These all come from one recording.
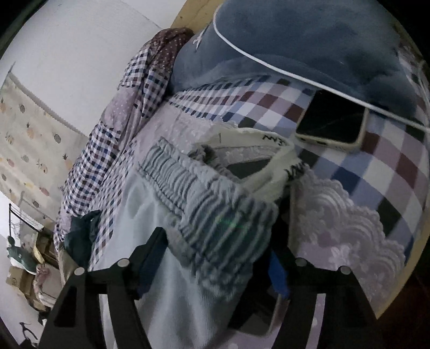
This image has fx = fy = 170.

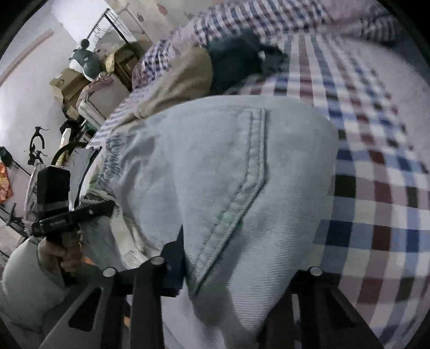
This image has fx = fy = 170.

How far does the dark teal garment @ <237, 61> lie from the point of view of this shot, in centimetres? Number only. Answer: 28.3
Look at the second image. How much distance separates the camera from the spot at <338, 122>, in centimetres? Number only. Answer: 16.9
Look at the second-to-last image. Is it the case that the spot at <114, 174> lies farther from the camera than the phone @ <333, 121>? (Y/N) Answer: Y.
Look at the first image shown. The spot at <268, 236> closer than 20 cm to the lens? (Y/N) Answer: Y.
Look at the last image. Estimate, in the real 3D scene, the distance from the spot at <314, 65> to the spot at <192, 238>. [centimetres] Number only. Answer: 42.8
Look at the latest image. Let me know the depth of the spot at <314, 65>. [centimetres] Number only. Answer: 25.0
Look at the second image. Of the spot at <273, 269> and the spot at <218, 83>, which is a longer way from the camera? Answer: spot at <218, 83>
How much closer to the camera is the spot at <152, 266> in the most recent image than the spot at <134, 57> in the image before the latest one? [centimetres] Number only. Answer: 60.7
